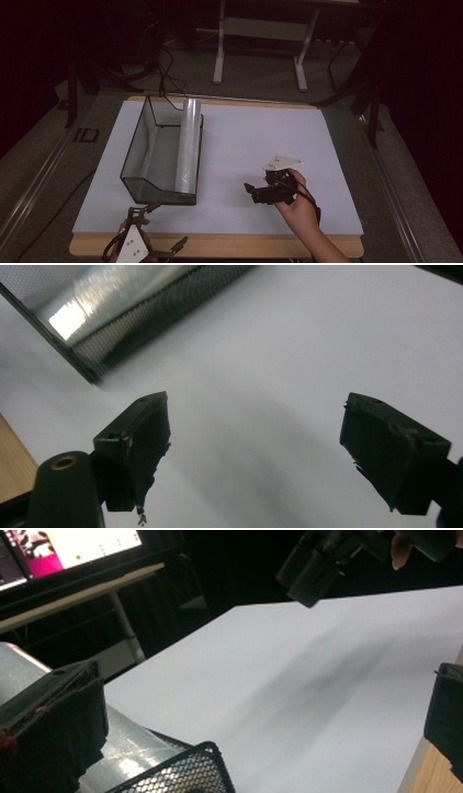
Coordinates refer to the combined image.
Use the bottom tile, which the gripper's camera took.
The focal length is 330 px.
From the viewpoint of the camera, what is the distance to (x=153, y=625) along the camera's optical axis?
7.703 feet

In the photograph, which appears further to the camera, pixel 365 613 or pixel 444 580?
pixel 444 580

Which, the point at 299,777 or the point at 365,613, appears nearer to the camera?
the point at 299,777

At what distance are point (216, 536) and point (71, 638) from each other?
111.9 cm

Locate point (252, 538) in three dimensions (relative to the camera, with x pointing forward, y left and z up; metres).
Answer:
(1.288, -0.083, 0.485)

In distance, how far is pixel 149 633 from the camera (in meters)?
2.339

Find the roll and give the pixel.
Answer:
(8, 671)

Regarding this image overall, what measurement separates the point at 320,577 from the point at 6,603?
5.846 feet

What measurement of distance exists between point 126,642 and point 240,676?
1754 millimetres

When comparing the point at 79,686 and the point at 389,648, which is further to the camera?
the point at 389,648

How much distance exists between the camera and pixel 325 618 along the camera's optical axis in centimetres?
55.8

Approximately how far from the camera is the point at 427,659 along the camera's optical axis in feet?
1.138

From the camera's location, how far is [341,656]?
41.2cm

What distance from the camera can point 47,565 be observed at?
1631 mm

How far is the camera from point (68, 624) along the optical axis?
1.948 metres

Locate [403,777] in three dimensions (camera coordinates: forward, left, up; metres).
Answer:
(0.222, -0.118, -0.079)

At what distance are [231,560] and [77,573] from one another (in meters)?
0.885

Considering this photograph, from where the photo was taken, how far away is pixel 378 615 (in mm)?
501
